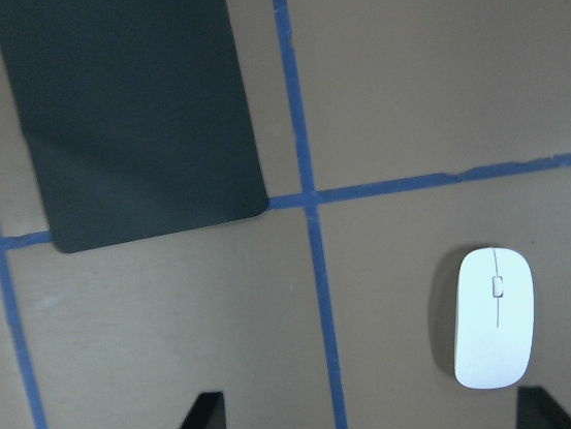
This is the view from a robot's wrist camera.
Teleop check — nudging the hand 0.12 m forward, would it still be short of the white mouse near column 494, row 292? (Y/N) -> Y
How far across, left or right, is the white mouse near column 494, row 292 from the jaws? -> Roughly 10.8 cm right for the white mouse near column 494, row 292.
